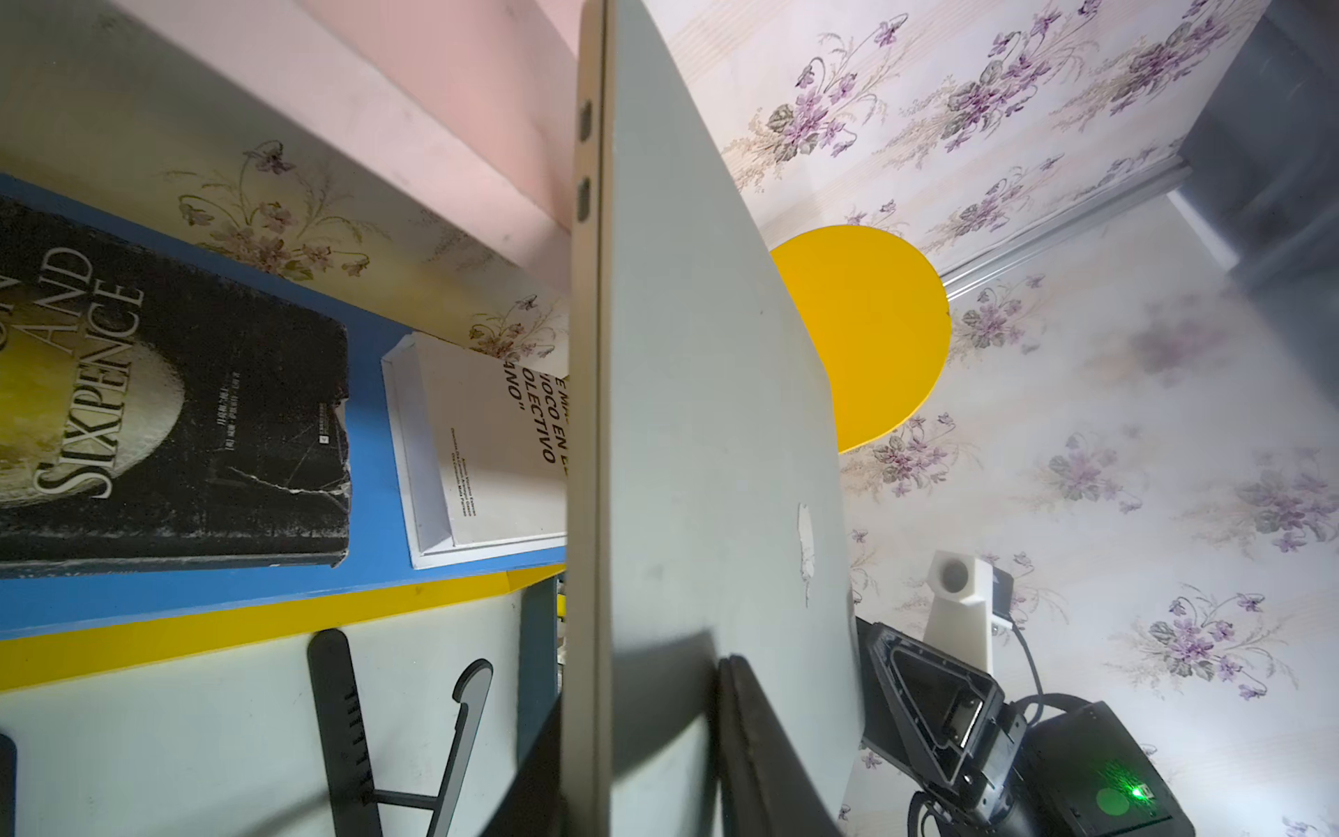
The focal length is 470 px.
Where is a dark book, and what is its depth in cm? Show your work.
Location: (174, 381)
Edges: (175, 259), (175, 568)
Size in pixels = 568 − 259 = 309 px
Physical size ≈ 15.2 cm
Depth = focal length × physical size ÷ size in pixels = 470 × 15.2 ÷ 309 = 23.1 cm
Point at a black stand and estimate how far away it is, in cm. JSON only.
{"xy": [356, 794], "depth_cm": 35.6}
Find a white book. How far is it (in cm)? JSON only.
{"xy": [476, 411], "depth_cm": 37.1}
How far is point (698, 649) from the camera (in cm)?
8.3
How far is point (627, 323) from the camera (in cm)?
7.5
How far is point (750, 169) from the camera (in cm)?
44.8
